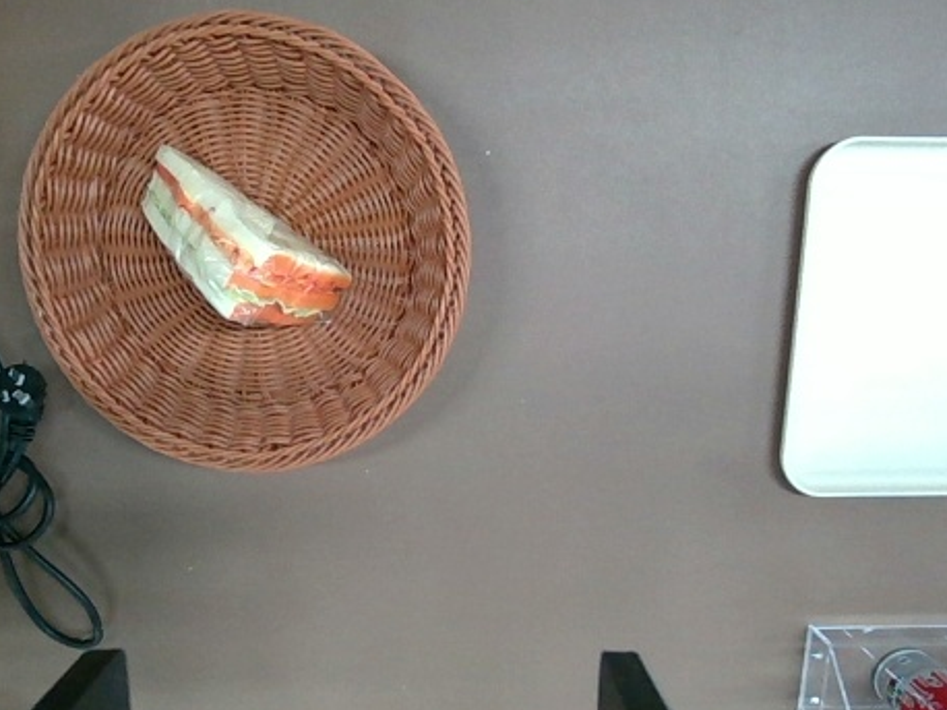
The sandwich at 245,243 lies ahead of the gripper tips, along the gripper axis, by 31 cm.
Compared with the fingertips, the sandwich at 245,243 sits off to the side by 9 cm left.
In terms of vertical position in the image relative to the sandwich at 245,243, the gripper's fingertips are further down.
